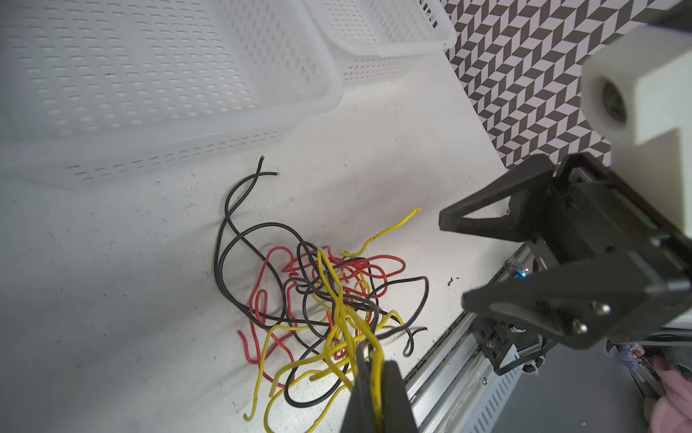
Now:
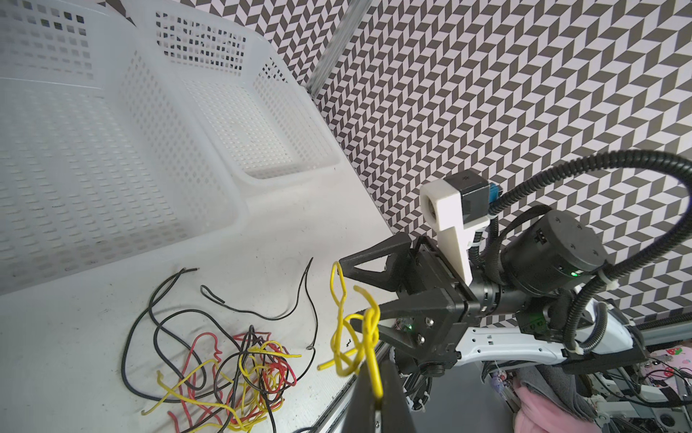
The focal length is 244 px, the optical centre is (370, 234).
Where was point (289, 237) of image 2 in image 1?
[381, 146]
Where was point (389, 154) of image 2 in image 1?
[514, 39]
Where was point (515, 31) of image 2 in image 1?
out of view
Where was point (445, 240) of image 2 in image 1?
moved
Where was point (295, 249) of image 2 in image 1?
[388, 162]
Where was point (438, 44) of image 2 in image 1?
out of view
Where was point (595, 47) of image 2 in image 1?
out of view
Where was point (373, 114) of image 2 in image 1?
out of view
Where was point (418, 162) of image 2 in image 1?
[564, 45]
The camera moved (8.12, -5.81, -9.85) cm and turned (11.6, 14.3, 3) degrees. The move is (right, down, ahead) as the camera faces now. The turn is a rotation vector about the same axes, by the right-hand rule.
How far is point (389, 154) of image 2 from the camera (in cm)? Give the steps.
Match in image 1: (514, 39)
Lens distortion: small, but non-square pixels can throw off triangulation
Depth ≈ 75.4 cm
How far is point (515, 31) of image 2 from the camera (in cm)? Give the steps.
Match in image 1: out of view, so can't triangulate
Depth ≈ 52.3 cm
